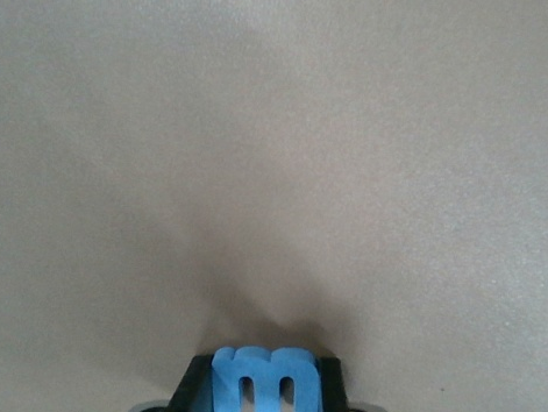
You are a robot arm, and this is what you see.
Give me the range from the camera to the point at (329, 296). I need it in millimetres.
The camera is 149 mm from the point at (329, 296).
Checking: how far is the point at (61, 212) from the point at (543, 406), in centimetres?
I get 17.8 cm.
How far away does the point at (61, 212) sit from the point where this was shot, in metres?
0.150 m or so.
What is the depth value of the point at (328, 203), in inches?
The camera is 5.7 in from the point at (328, 203).
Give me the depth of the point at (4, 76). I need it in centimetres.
14.5 cm, roughly.
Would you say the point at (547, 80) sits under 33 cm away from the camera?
yes
